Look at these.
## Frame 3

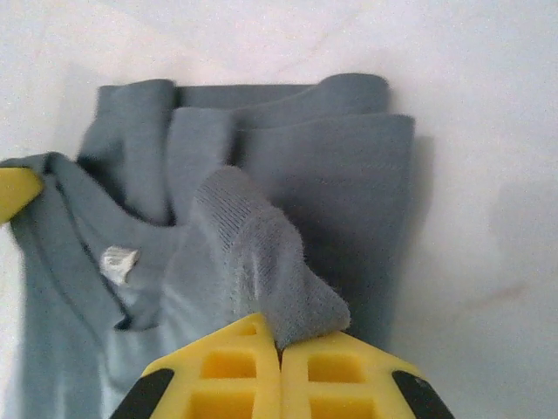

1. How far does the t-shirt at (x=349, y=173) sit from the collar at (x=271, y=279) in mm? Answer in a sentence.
The real-world distance between the collar at (x=271, y=279) and the t-shirt at (x=349, y=173) is approximately 55 millimeters.
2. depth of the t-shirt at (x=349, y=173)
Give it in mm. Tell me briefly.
The scene depth at the t-shirt at (x=349, y=173) is 120 millimeters.
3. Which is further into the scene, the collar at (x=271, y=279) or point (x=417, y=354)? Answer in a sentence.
Of the collar at (x=271, y=279) and point (x=417, y=354), the more remote from the camera is point (x=417, y=354).
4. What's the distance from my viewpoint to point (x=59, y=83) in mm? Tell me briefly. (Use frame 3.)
Looking through the camera, point (x=59, y=83) is about 285 millimeters away.
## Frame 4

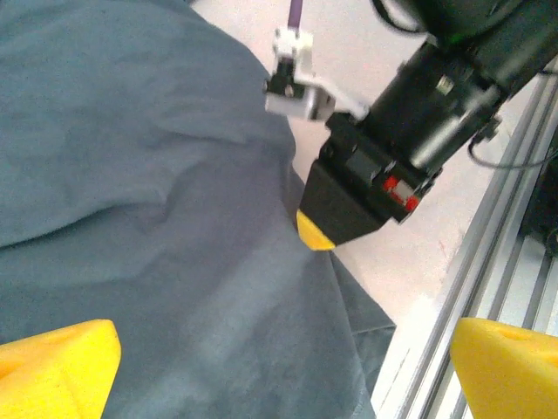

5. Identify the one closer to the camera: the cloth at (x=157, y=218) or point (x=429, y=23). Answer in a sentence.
Of point (x=429, y=23) and the cloth at (x=157, y=218), the one nearer the lens is point (x=429, y=23).
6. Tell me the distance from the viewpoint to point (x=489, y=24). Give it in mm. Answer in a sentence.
Seen from the camera, point (x=489, y=24) lies at a depth of 146 millimeters.
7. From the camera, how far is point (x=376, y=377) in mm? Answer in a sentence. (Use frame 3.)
The estimated depth of point (x=376, y=377) from the camera is 61 millimeters.
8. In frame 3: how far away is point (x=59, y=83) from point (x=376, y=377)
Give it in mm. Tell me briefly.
The distance of point (x=376, y=377) from point (x=59, y=83) is about 331 millimeters.
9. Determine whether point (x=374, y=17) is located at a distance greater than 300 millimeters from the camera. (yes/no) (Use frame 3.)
No
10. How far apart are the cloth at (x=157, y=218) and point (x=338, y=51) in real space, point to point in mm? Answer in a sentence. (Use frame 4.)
Between the cloth at (x=157, y=218) and point (x=338, y=51), the distance is 291 millimeters.
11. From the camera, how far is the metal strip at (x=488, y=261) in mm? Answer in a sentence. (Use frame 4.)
The z-distance from the camera to the metal strip at (x=488, y=261) is 314 millimeters.
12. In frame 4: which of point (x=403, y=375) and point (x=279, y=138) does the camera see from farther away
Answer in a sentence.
Seen from the camera, of point (x=403, y=375) and point (x=279, y=138) the further one is point (x=279, y=138).
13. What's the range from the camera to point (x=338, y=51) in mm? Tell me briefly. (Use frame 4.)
The distance from the camera to point (x=338, y=51) is 412 millimeters.
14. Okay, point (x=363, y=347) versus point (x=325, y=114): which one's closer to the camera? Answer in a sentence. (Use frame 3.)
Between point (x=363, y=347) and point (x=325, y=114), the one that comes first in depth is point (x=363, y=347).
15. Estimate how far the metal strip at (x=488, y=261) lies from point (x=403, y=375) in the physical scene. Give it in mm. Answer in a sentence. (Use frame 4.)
As the crow flies, point (x=403, y=375) to the metal strip at (x=488, y=261) is 137 millimeters.
